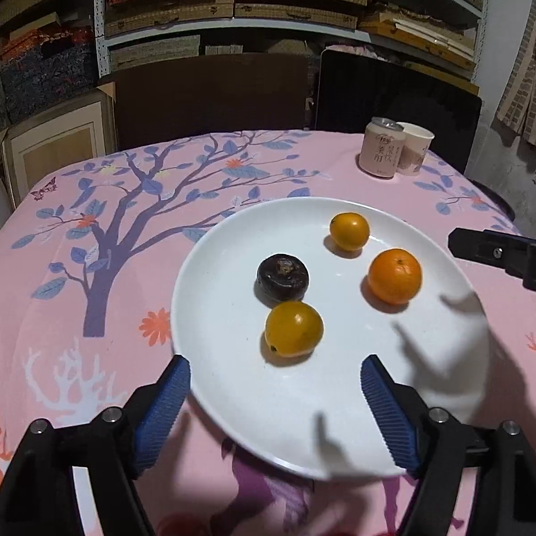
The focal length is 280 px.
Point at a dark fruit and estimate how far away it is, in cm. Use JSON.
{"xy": [282, 275], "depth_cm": 20.9}
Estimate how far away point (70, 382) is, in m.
0.165
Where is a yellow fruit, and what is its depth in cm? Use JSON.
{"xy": [295, 326], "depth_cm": 17.0}
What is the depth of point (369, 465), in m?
0.125
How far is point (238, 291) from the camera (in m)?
0.223
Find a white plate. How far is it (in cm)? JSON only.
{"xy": [302, 416], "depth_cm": 16.4}
